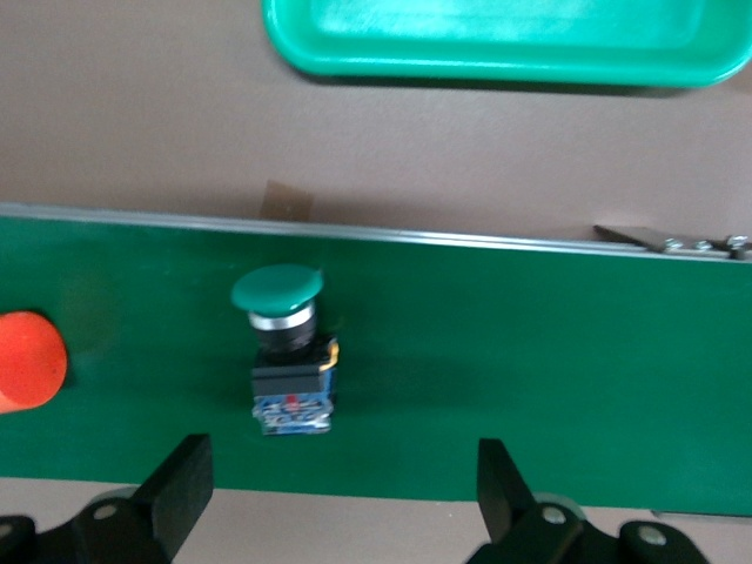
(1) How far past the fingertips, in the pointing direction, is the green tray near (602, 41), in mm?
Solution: 104
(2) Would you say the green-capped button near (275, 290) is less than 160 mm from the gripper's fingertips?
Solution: yes
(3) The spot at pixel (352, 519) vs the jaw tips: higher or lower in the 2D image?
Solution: lower
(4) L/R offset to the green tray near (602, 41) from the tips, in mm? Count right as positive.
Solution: 134
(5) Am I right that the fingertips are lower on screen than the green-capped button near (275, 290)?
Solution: yes
